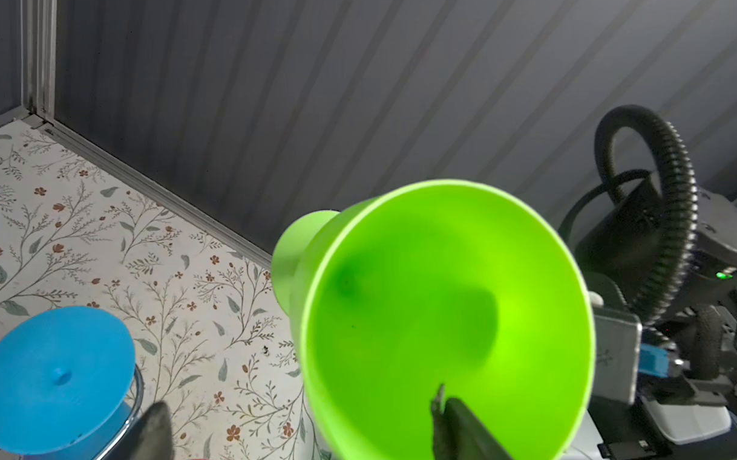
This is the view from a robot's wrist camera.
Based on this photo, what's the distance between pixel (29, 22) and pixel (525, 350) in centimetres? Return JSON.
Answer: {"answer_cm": 82.7}
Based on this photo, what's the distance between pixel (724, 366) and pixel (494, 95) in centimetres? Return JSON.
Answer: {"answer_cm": 34.8}
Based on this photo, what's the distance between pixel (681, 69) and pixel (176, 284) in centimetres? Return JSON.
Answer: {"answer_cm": 70.7}
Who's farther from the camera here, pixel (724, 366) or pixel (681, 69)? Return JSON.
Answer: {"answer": "pixel (681, 69)"}
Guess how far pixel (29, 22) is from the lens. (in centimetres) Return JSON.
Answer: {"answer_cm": 57.2}
